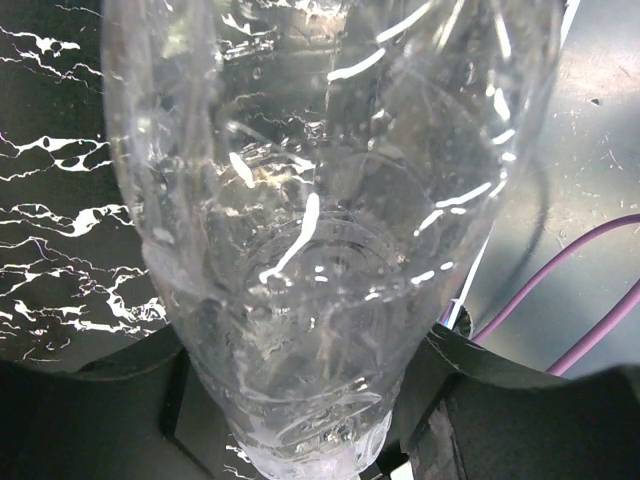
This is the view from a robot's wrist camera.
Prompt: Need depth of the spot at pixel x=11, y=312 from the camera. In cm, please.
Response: I'd say 33.4cm.

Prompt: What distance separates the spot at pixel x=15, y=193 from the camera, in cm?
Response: The depth is 29.5cm.

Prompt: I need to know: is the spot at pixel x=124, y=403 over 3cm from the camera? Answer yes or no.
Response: Yes

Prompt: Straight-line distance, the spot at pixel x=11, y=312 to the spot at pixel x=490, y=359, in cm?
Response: Roughly 39.7cm.

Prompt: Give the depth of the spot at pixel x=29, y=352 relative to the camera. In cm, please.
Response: Approximately 35.2cm.

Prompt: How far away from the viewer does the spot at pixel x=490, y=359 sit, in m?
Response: Looks like 0.080m.

